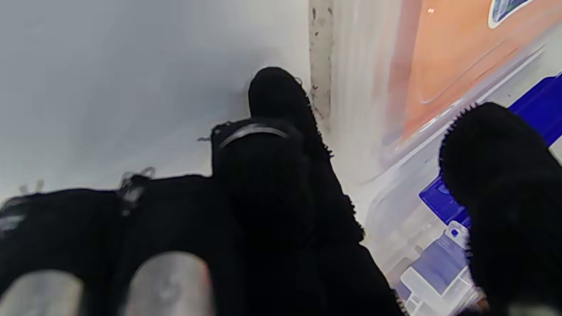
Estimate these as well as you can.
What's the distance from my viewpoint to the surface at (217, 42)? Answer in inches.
4.1 inches.
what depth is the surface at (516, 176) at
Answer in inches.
3.3 inches.
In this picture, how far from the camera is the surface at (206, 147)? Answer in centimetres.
12.4 centimetres.
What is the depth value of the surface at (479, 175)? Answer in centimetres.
9.4 centimetres.
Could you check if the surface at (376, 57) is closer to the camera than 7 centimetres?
Nope.
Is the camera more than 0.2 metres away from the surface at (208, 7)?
Nope.
